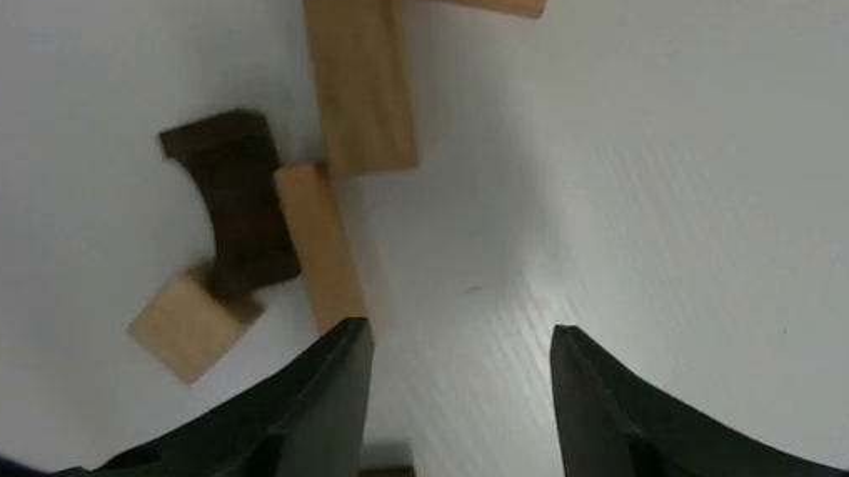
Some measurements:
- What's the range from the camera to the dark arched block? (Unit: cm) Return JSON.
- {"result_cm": 22.5}
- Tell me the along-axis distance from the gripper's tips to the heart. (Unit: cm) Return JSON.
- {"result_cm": null}
